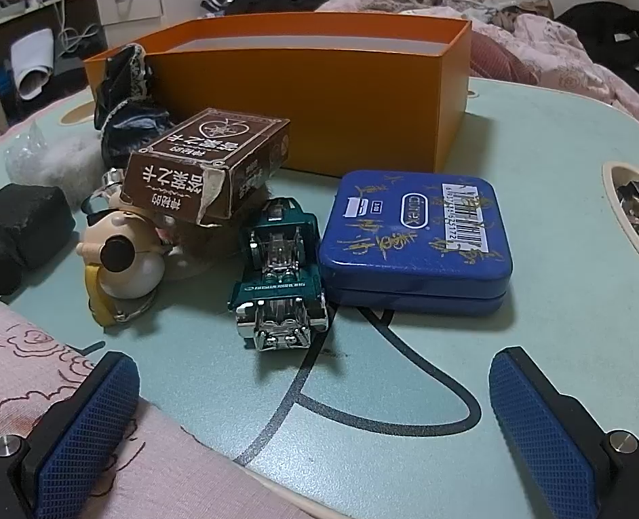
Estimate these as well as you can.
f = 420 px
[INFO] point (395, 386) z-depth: 0.12 meters
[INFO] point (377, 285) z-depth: 0.13 meters
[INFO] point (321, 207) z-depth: 0.19 meters
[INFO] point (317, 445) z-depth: 0.11 meters
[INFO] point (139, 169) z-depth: 0.13 meters
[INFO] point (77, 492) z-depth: 0.07 meters
